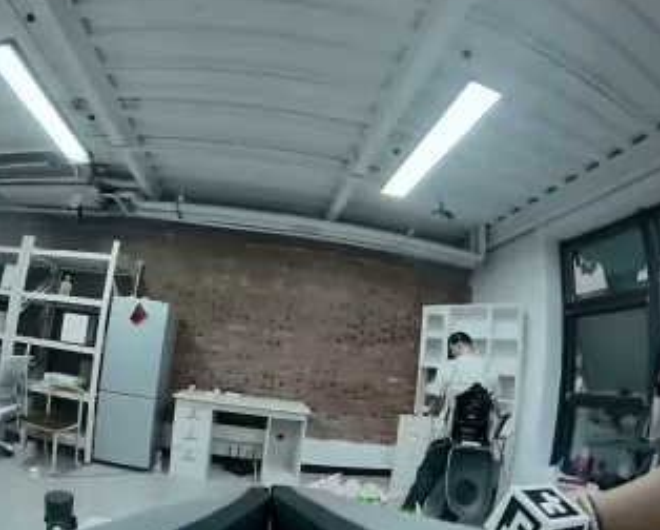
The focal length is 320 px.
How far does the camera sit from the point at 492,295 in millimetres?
3619

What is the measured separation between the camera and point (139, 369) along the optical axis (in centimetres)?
232.1

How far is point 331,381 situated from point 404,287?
56.18 inches

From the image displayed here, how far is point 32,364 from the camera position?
84.76 inches

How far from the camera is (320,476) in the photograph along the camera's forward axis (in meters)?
2.832

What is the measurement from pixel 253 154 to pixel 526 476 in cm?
393.0

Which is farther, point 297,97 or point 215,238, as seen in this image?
point 215,238

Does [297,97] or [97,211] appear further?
[97,211]

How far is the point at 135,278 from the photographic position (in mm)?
3013

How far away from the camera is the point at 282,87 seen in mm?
2128

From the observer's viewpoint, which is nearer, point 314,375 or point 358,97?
point 358,97

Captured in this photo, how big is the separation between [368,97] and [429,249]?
75.91 inches

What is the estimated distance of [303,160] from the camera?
9.507 ft

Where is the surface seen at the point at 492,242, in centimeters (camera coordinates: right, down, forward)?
(188.5, -29.9, 365.6)

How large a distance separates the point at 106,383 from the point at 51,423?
58.7cm

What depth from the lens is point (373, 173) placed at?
3.053 m

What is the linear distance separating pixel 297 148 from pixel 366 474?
3.402 metres

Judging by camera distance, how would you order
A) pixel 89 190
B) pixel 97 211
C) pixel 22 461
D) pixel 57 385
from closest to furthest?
1. pixel 22 461
2. pixel 57 385
3. pixel 89 190
4. pixel 97 211

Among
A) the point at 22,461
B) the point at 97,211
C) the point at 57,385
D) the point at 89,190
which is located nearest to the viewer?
the point at 22,461

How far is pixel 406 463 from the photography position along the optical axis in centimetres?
274.3

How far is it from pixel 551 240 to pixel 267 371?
10.662 feet

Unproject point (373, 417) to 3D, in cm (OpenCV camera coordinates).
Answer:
(53.0, 168.7, 333.3)

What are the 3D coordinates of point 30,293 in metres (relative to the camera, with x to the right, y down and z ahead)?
(-2.794, 0.137, 2.223)
